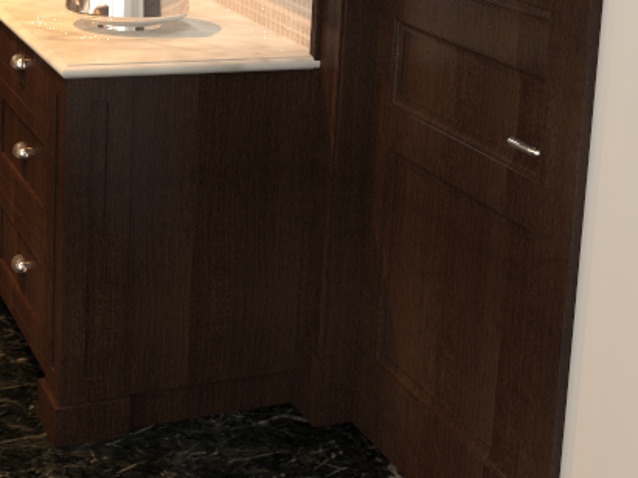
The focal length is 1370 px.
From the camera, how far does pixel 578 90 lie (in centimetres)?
229

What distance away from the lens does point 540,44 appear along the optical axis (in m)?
2.56

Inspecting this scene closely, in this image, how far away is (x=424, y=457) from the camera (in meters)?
3.18

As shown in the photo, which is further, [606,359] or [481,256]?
[481,256]

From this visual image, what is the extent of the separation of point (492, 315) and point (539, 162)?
0.51 metres

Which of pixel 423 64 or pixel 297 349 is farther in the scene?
pixel 297 349

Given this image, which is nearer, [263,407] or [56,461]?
[56,461]

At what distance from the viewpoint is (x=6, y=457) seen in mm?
3313

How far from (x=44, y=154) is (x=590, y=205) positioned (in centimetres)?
154

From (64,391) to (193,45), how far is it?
86 centimetres

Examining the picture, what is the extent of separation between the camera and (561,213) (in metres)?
2.41

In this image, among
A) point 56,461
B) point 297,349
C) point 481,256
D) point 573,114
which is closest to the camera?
point 573,114

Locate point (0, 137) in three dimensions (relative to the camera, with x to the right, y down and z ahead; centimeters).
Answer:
(-87, -28, 386)

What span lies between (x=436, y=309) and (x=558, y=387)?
66cm

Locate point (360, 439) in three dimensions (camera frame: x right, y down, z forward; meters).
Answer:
(0.11, 0.48, 3.44)

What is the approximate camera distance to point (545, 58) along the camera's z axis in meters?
2.55

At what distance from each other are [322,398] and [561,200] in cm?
124

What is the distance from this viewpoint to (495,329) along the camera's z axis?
286 centimetres

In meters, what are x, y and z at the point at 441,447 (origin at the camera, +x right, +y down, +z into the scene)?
(0.27, 0.45, 3.10)

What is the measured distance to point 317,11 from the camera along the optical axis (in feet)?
10.7

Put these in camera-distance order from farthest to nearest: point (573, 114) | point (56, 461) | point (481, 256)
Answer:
1. point (56, 461)
2. point (481, 256)
3. point (573, 114)

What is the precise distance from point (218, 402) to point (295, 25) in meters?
0.96

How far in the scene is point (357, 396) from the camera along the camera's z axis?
3.49 meters
